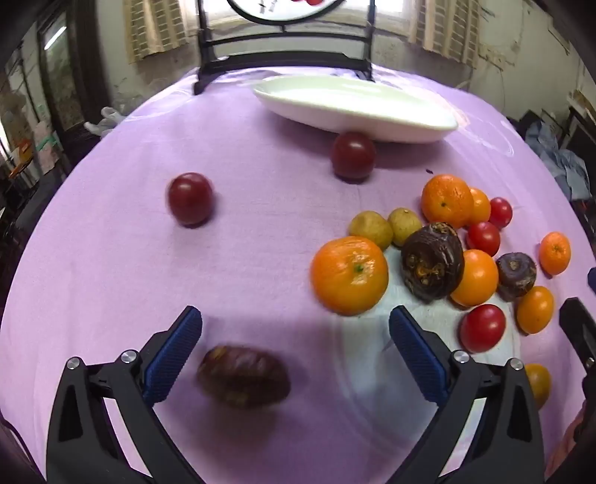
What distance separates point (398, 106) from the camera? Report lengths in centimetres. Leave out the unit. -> 27.6
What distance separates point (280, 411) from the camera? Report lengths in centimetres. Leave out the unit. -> 9.5
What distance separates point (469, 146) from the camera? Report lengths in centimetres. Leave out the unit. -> 24.1
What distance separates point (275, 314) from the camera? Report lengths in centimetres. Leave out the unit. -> 12.6
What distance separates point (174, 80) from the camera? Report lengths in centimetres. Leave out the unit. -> 85.1
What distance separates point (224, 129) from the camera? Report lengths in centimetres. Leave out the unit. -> 24.1
